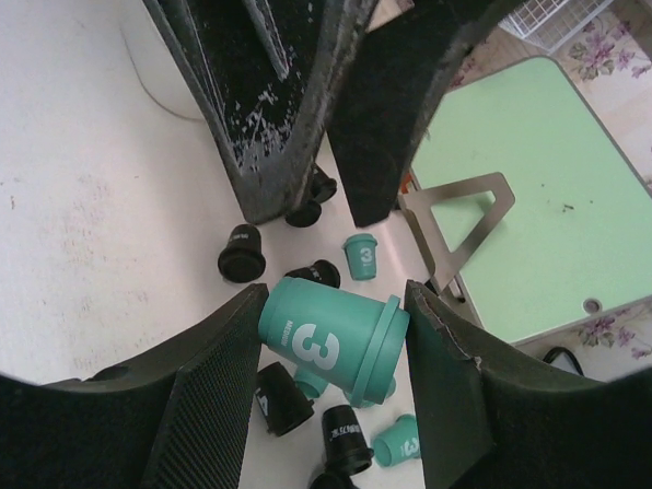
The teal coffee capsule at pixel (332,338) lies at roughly 12.6 cm from the camera.
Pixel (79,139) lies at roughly 31.5 cm from the camera.
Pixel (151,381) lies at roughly 6.7 cm from the camera.
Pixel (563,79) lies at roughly 53.9 cm from the camera.
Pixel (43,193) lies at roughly 27.8 cm from the camera.
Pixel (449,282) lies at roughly 51.1 cm from the camera.
